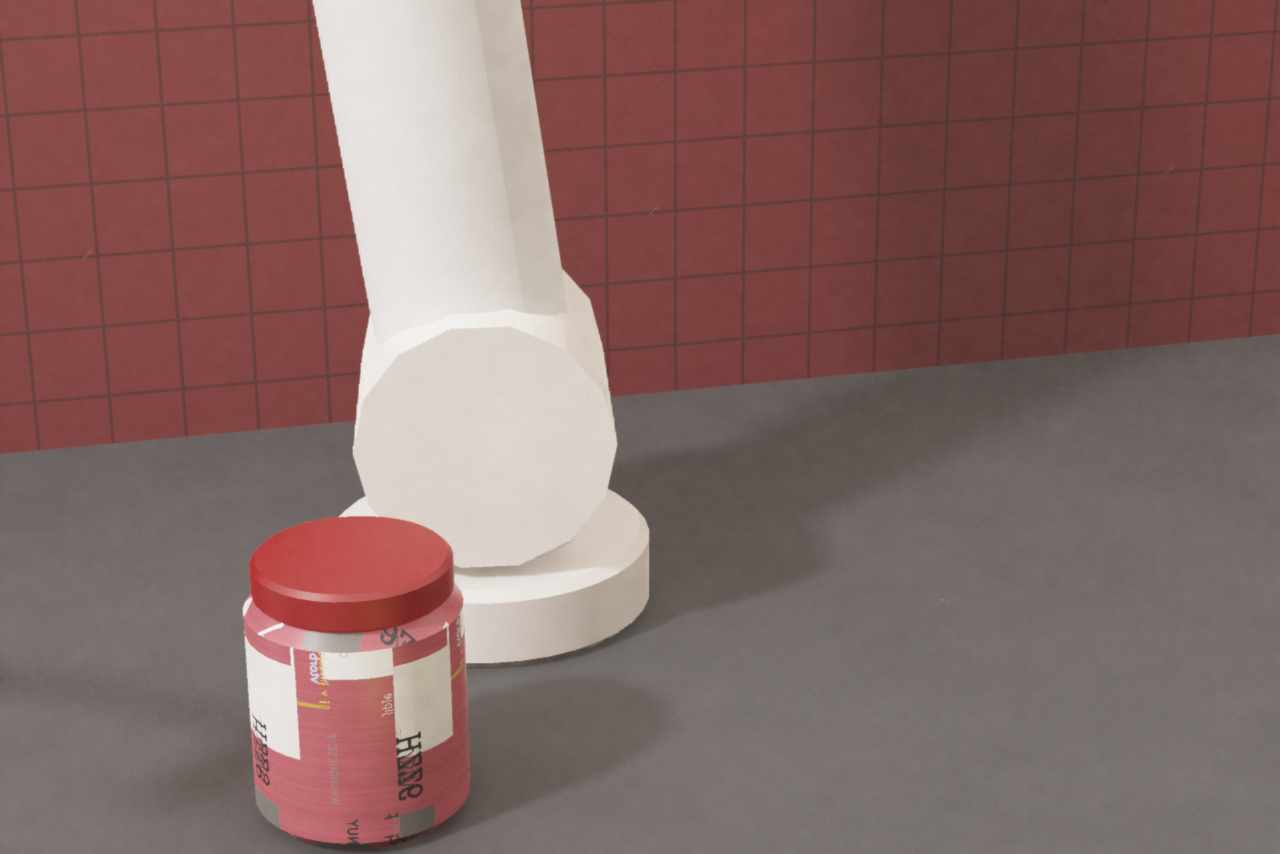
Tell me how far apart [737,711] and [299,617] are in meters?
0.211

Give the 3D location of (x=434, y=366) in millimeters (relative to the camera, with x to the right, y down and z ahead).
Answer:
(-82, -24, 1061)

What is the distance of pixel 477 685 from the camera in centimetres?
108.6

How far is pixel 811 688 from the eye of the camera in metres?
1.082

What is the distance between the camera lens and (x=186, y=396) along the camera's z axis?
1.337m

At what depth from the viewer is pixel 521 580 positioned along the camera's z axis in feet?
3.601

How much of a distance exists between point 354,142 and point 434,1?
71mm

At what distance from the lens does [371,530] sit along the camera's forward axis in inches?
38.54

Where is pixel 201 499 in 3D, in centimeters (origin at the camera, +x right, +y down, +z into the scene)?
(-20.9, 3.5, 126.9)

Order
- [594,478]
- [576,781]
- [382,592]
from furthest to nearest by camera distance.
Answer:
[594,478]
[576,781]
[382,592]

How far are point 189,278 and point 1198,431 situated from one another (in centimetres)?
51.0

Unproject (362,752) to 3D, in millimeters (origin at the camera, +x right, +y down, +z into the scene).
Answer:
(-98, 115, 944)

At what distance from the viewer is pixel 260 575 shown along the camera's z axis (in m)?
0.944

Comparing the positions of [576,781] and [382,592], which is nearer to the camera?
[382,592]

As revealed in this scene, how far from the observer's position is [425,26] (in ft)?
3.372

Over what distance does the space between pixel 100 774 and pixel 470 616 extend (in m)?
0.164

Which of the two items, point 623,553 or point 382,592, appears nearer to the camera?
point 382,592

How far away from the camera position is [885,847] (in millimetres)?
964

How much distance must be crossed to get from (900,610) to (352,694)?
0.993ft

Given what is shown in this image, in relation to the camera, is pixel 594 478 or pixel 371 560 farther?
pixel 594 478

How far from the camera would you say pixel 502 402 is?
42.05 inches

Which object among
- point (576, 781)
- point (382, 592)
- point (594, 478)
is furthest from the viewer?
point (594, 478)

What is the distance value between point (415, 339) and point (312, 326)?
28.6cm
